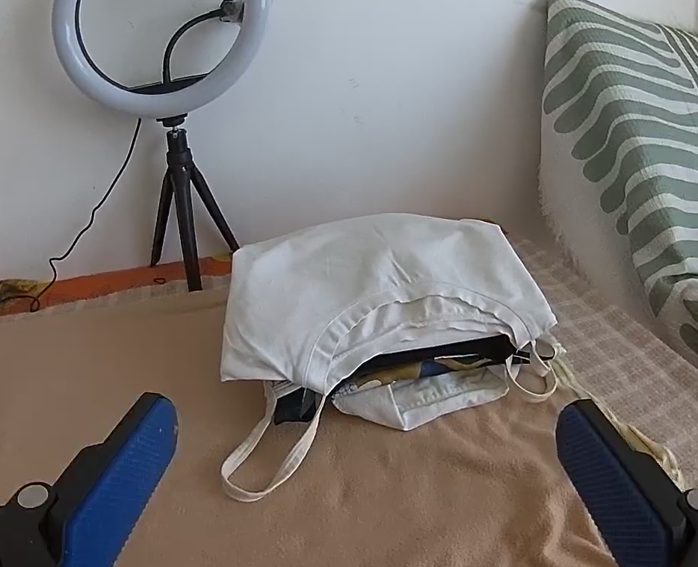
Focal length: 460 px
Prompt: Which is farther from the spot the photo was taken from, the point at column 192, row 556 or the point at column 654, row 62?
Response: The point at column 654, row 62.

Prompt: Which is farther from the spot the photo was taken from, the point at column 546, row 486 or the point at column 244, row 172?
Response: The point at column 244, row 172.

Prompt: Which is farther from the spot the photo was taken from, the point at column 63, row 52 or the point at column 343, row 63?
Response: The point at column 343, row 63.

Prompt: What distance is the point at column 187, row 137 from the camera at (centimeters)? Round it.
Response: 57 cm.

